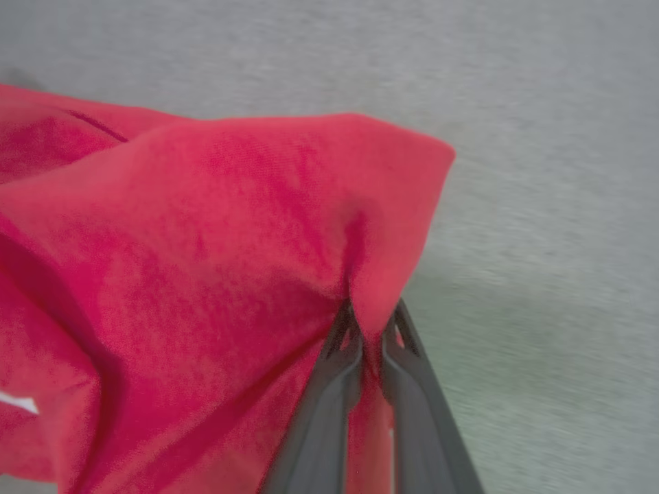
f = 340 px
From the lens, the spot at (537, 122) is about 189 millimeters away.
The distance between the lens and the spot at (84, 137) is 164 millimeters.
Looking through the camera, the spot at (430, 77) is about 193 millimeters away.
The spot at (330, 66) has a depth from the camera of 192 millimeters.
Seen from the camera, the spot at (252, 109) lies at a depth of 183 millimeters.
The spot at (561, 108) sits 193 millimeters from the camera.
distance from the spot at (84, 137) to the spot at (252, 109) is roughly 78 millimeters
